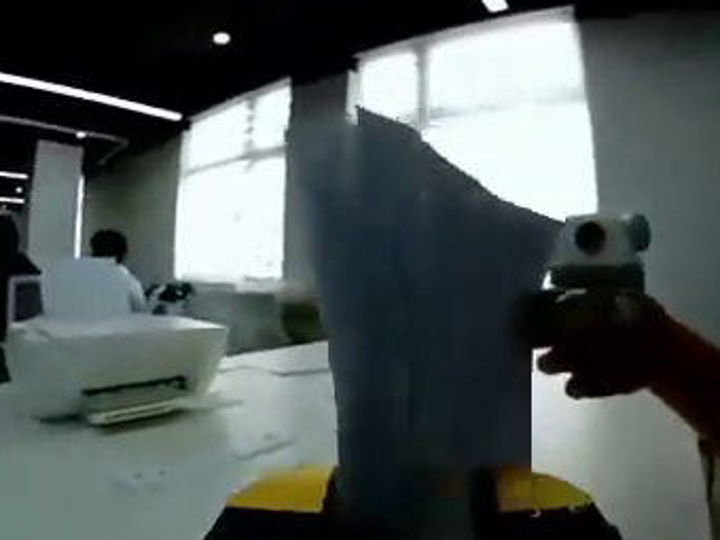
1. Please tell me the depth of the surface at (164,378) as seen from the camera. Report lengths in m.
0.81 metres
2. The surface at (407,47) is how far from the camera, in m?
2.95 metres
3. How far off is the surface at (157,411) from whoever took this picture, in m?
0.68 metres
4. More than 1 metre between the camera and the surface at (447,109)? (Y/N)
Y
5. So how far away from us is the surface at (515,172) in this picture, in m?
2.50 metres
